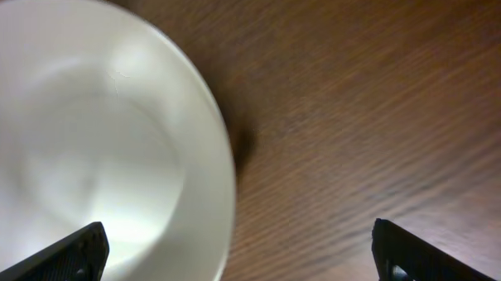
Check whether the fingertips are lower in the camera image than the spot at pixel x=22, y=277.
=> no
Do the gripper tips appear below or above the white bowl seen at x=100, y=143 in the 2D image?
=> below
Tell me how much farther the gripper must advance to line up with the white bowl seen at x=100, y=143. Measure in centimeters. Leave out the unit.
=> 9.6
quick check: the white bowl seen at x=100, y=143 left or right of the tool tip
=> left
